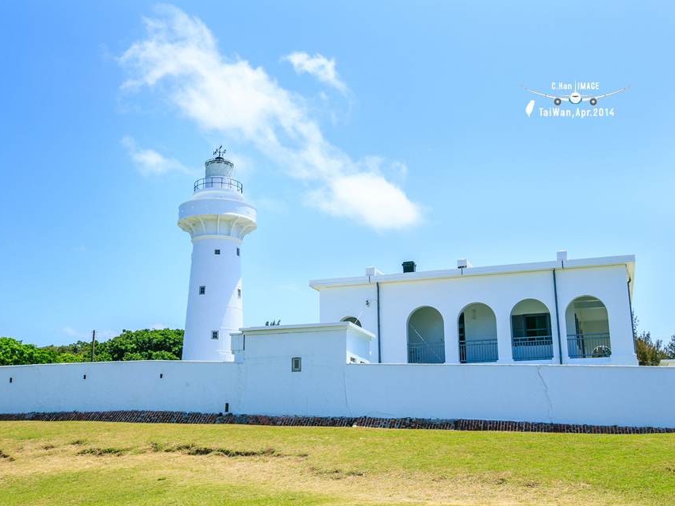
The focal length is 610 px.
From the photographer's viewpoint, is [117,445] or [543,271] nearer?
[117,445]

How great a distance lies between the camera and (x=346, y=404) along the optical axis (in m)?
16.1

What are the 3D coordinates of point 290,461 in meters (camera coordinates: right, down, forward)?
(-0.93, 4.18, 12.16)

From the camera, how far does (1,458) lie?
44.9ft

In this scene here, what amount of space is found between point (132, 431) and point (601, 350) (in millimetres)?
14191

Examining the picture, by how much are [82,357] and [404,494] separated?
115ft

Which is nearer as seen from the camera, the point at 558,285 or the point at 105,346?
the point at 558,285

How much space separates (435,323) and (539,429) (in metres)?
8.69

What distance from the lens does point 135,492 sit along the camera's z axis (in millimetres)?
10476

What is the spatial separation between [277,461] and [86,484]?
3.51 m

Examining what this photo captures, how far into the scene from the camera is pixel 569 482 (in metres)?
9.63

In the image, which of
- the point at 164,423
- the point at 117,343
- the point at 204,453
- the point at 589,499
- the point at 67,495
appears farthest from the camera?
the point at 117,343

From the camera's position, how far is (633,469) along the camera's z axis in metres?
9.98

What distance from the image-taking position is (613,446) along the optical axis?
11771 millimetres

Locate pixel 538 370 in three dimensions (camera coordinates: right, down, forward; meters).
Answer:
(4.98, 2.91, 14.84)

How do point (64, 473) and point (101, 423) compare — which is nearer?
point (64, 473)

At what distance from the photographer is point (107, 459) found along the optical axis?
1314 cm

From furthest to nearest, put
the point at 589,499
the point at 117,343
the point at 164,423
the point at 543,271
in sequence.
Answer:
the point at 117,343 > the point at 543,271 > the point at 164,423 > the point at 589,499

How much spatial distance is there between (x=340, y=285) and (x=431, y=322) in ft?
12.2

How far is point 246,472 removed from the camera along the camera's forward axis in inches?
459

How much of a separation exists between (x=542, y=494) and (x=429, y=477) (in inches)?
79.3

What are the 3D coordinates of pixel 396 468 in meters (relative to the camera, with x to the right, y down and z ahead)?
(1.08, 3.96, 11.12)

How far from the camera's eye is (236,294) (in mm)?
23593
